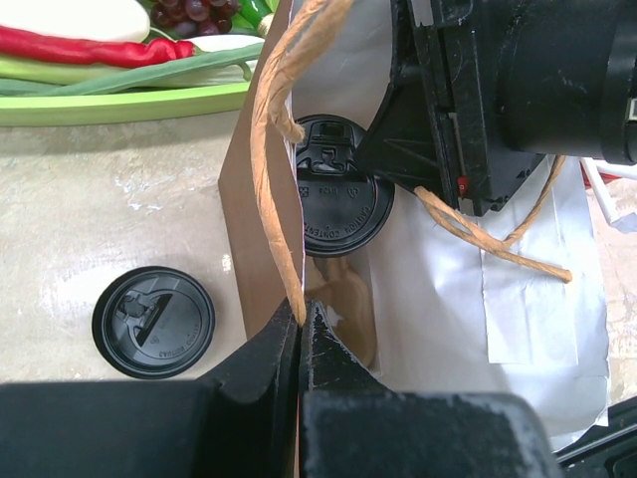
What forward advance puts the fingertips level with the black lid near (153,316)?
Answer:
3.6 in
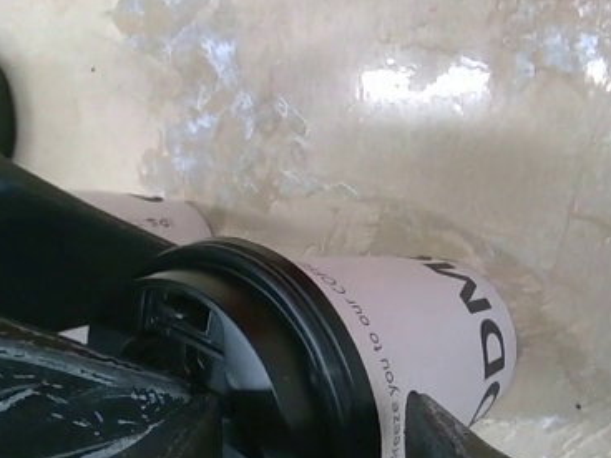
What forward advance puts the fingertips level with the lidless white paper cup near (430,329)?
Answer:
1.1 in
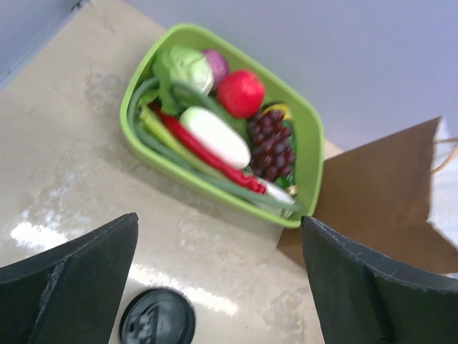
What forward advance puts the fingertips level with the black lid near (159,317)?
Answer:
0.8 in
